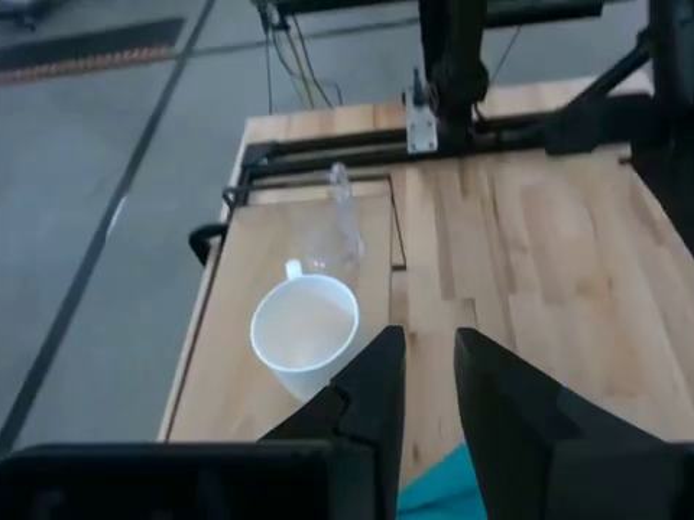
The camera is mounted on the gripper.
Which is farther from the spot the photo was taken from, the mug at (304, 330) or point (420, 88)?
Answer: Point (420, 88).
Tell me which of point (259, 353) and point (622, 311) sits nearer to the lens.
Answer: Point (259, 353).
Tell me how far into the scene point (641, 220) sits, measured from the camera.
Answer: 634 millimetres.
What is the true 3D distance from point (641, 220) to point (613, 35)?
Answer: 1886 millimetres.
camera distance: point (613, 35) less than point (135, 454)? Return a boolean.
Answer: False
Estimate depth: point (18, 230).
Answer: 2162 millimetres.
